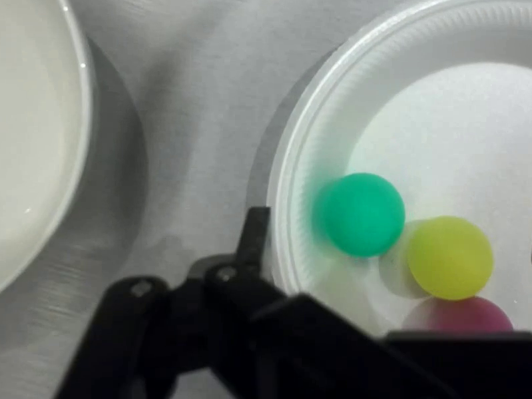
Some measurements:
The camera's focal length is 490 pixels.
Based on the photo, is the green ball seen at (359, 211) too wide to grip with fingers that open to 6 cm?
no

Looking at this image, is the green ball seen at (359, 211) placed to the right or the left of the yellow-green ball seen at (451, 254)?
left

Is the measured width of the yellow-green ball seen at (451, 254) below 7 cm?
yes

